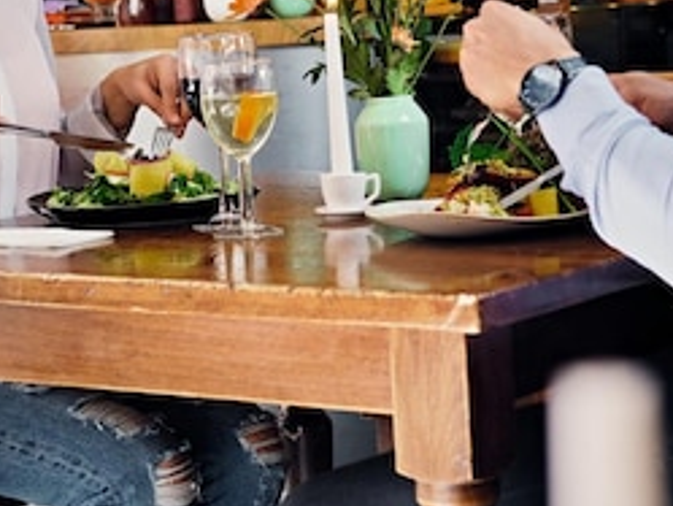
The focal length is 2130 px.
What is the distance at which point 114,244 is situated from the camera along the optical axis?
2324 mm

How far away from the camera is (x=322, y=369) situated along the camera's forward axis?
6.57 feet

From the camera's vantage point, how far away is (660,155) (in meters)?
1.91

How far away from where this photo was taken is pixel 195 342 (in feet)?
6.90

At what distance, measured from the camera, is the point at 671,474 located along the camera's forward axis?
6.79 ft

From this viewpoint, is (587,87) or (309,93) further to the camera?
(309,93)

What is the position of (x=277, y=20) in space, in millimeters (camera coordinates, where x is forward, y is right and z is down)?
(4662, -131, -511)

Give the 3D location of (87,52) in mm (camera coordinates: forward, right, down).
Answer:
(4699, -551, -443)

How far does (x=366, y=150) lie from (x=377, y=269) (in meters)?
0.54

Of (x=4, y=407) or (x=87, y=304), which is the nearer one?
(x=87, y=304)

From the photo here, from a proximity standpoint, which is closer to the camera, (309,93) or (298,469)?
(298,469)

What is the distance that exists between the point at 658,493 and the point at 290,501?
0.41 metres

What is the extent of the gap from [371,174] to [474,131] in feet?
0.50

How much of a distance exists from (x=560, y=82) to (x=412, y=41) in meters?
0.53

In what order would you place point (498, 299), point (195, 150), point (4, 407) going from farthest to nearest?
point (195, 150)
point (4, 407)
point (498, 299)

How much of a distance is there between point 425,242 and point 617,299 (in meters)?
0.21

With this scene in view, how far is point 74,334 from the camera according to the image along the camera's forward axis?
2201 mm

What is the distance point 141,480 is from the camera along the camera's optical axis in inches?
95.6

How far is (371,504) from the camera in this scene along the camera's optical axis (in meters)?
2.20

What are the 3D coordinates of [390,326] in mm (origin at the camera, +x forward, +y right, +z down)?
(1913, 48, 65)

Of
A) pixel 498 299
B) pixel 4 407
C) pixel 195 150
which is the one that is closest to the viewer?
pixel 498 299

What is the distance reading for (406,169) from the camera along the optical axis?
100 inches

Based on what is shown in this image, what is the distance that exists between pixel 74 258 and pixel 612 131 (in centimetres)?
60
